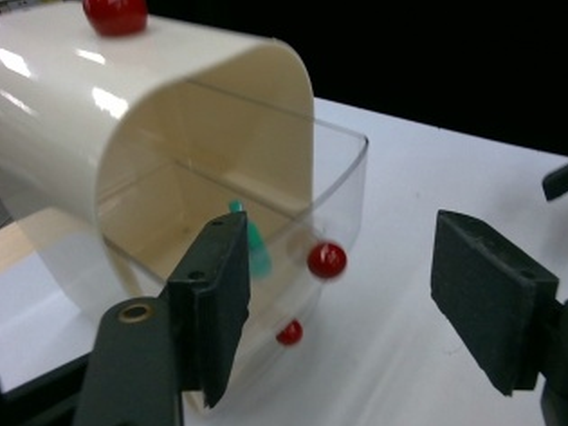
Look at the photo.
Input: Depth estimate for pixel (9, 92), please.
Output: About 16.6 cm.
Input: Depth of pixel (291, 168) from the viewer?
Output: About 24.6 cm.
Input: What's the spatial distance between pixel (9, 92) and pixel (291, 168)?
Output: About 14.3 cm.
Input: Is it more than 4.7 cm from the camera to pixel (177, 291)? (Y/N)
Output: Y.
